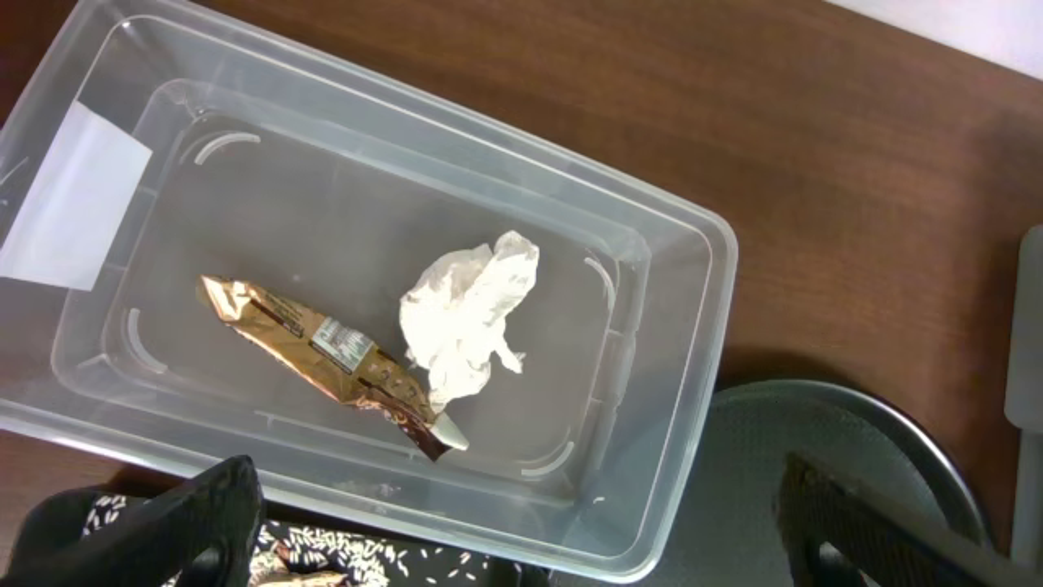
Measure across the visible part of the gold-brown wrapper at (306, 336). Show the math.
Real size ≈ 13.8 cm
Opposite edges: (223, 279), (434, 426)
Apparent size = √((434 − 223)² + (426 − 279)²) = 257 px
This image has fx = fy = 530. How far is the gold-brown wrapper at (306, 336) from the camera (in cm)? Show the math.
Distance = focal length × real size / apparent size = 530 × 13.8 / 257 = 28.5 cm
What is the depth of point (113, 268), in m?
0.30
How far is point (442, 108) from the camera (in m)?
0.26
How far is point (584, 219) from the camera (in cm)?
34.9
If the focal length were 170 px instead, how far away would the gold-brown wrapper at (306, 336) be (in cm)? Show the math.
Distance = focal length × real size / apparent size = 170 × 13.8 / 257 = 9.1 cm
